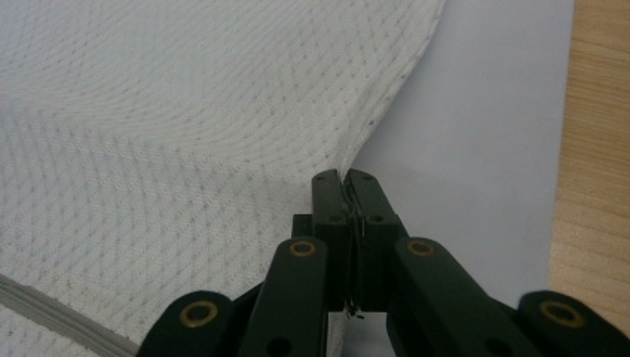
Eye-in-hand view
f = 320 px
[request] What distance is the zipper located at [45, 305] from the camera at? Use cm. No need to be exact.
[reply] 11 centimetres
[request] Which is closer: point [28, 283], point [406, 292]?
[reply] point [406, 292]
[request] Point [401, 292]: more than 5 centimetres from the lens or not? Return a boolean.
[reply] true
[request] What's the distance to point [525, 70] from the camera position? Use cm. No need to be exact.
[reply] 16 centimetres
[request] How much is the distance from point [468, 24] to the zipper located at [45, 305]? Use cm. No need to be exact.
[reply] 22 centimetres
